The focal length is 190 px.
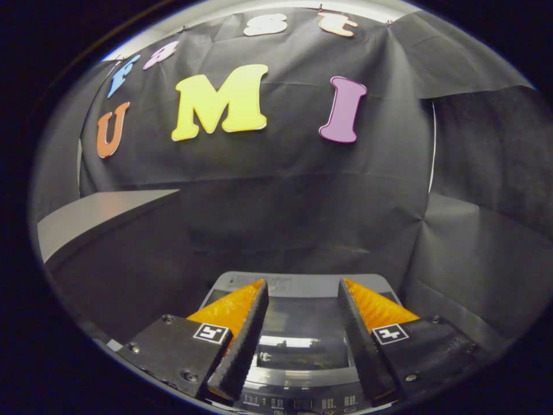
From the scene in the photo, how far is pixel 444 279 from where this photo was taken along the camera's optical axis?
0.392 metres

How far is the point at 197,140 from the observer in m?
0.594

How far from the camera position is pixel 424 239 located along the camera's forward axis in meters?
0.514

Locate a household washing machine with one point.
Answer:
[302,340]

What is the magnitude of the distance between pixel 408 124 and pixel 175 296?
0.897 m

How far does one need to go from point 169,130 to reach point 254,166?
1.332 feet

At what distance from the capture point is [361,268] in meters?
0.762

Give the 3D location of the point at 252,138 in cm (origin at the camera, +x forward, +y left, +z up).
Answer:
(59.6, 9.0, 27.2)

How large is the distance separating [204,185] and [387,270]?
0.852 meters

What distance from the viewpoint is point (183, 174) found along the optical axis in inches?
25.59

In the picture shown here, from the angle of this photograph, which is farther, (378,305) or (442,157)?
(442,157)

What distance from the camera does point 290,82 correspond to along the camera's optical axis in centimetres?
50.8

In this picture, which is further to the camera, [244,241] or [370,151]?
[244,241]

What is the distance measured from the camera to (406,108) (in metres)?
0.461

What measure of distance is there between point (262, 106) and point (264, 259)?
2.327 ft

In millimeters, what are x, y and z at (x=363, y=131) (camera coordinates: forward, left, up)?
(586, -312, 331)

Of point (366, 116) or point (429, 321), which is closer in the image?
point (429, 321)

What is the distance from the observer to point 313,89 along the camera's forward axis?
519 mm
